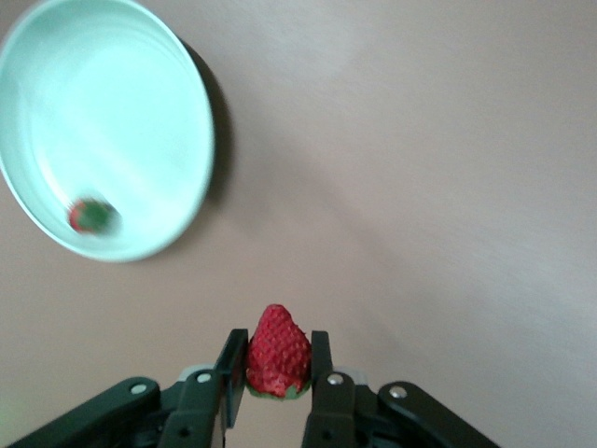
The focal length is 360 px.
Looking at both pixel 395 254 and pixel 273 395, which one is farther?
pixel 395 254

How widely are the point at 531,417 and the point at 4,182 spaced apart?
0.487 m

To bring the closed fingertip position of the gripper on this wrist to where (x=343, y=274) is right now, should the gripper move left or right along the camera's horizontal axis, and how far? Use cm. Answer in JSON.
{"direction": "right", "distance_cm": 4.3}

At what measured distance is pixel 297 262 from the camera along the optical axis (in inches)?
11.14

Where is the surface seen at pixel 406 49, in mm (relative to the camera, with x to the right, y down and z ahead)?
(70, -119, 240)

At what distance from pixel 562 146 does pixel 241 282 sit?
0.247 m

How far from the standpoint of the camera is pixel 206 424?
8.8 centimetres

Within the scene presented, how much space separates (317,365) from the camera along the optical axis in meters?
0.130

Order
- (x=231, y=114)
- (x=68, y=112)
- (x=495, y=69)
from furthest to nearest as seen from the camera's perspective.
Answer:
(x=68, y=112) > (x=231, y=114) > (x=495, y=69)

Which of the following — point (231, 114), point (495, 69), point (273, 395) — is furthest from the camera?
point (231, 114)

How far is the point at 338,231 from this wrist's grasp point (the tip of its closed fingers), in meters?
0.129

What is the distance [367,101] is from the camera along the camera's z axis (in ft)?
0.825

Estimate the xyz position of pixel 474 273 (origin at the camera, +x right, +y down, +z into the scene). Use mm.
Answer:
(122, 32, 255)

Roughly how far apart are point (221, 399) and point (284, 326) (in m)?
0.046

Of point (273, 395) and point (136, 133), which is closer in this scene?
point (273, 395)

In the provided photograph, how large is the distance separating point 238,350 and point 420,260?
0.166 meters

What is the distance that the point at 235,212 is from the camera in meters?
0.287

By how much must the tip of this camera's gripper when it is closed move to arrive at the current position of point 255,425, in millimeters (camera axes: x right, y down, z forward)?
(-31, 112, 154)

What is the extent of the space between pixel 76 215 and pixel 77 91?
104mm

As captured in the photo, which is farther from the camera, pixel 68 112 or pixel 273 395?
pixel 68 112

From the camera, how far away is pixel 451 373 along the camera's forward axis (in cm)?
27.1

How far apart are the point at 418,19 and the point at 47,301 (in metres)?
0.402

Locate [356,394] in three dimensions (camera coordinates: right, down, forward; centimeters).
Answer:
(1.8, 5.4, 11.6)

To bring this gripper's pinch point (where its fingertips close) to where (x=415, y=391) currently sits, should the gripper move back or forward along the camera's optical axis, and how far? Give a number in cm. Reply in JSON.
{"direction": "back", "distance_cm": 5.5}

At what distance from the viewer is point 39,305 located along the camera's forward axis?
13.87 inches

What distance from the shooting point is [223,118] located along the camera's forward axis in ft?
0.907

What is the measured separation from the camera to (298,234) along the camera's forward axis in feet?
0.916
